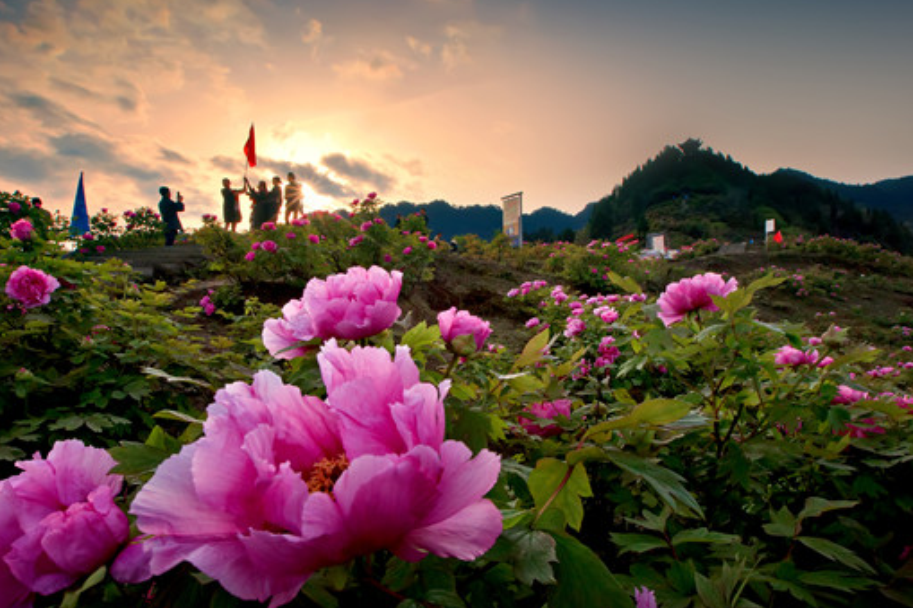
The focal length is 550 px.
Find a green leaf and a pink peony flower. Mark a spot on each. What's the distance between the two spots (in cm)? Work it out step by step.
Green leaf: at (659, 481), depth ≈ 32.4 cm
Pink peony flower: at (316, 481), depth ≈ 29.9 cm
Difference in the image plane ≈ 19.8 cm
Depth difference = 32.4 - 29.9 = 2.5 cm
Distance = √(difference in the image plane² + depth difference²) = √(19.8² + 2.5²) = 20.0 cm
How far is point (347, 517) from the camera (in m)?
0.29
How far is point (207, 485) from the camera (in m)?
0.29
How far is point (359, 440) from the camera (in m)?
0.29
